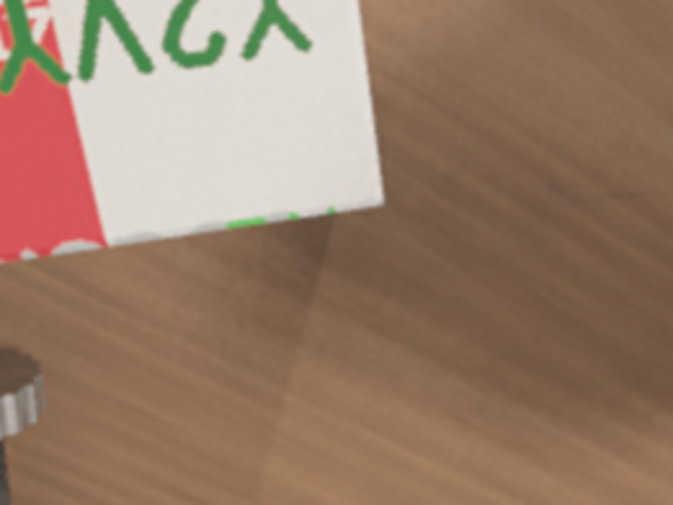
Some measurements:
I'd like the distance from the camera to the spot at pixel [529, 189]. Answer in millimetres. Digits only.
110
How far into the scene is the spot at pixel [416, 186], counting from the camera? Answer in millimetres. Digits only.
109
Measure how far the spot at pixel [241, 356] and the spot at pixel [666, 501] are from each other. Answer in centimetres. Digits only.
5.4
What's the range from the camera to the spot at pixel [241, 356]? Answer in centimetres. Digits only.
11.3
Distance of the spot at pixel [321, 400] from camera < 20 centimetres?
yes
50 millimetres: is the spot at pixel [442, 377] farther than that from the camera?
yes
